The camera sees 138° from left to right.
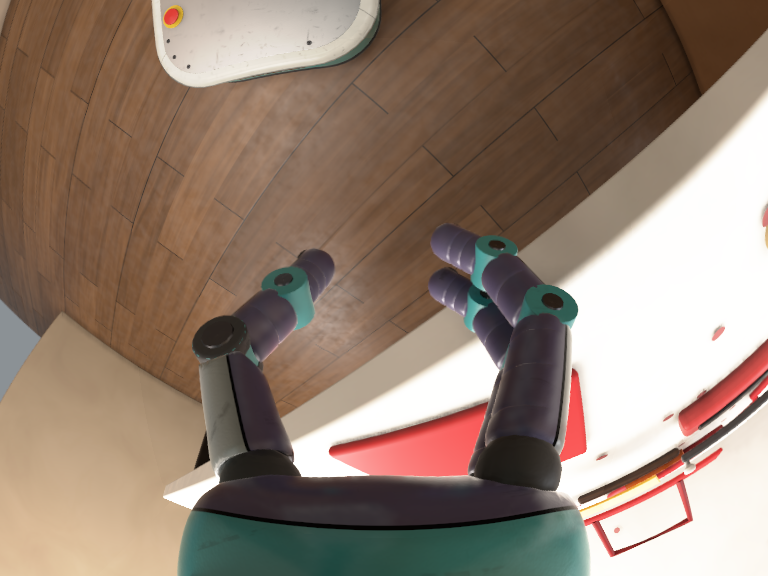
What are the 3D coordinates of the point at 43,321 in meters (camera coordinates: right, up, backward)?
(-2.262, -0.223, -1.232)

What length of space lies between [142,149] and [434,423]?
1060 millimetres

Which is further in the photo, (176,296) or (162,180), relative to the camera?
(176,296)

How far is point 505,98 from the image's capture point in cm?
66.3

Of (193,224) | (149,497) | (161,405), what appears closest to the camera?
(193,224)

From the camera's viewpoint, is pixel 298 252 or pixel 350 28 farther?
pixel 298 252

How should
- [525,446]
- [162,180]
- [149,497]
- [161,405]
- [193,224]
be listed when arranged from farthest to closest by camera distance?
[161,405], [149,497], [193,224], [162,180], [525,446]

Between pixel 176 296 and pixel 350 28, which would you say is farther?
pixel 176 296

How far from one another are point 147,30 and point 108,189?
1.826 feet

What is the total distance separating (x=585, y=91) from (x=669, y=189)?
0.829m

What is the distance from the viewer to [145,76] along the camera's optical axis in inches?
22.58

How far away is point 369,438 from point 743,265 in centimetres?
28.5

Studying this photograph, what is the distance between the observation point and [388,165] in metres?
0.789

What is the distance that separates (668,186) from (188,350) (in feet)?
5.298

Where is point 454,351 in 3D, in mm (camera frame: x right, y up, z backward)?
(35, -31, -153)

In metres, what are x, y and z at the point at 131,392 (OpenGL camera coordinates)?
(-1.375, -0.569, -1.286)

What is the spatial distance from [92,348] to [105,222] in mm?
894

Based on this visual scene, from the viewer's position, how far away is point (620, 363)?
161 millimetres

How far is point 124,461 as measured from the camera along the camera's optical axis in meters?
1.042

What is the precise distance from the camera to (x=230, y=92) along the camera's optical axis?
645mm

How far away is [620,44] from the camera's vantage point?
1.678 feet

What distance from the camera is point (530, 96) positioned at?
65.2 centimetres

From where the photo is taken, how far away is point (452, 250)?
3.98 inches
